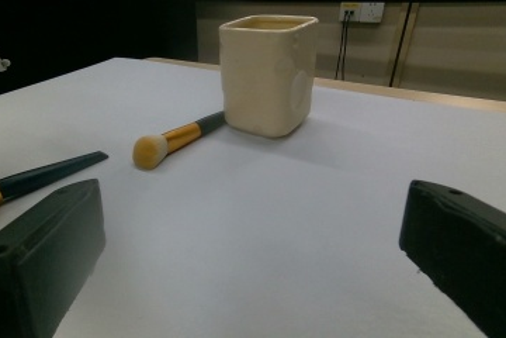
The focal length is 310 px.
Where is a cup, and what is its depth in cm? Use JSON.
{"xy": [267, 42], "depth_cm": 26.7}
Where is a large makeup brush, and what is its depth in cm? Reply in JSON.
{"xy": [153, 145], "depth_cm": 28.6}
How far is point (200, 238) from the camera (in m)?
0.21
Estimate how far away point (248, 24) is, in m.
0.33
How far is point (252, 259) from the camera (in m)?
0.20
